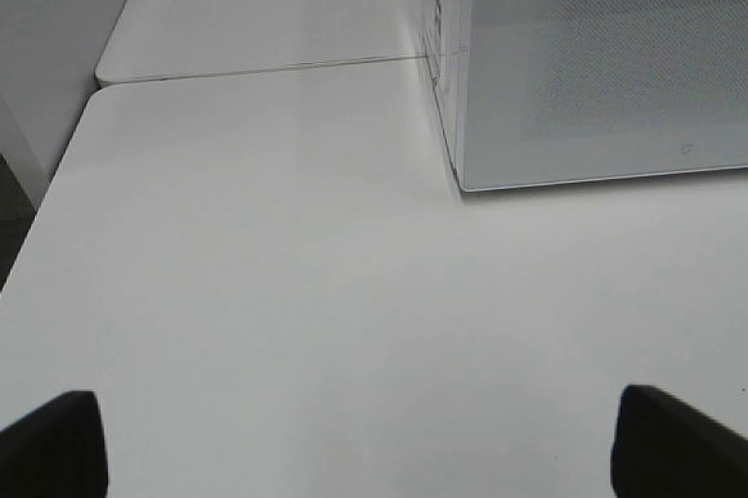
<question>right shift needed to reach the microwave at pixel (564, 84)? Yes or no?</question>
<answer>yes</answer>
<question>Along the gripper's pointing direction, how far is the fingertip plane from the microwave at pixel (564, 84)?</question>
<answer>Around 14.2 inches to go.</answer>
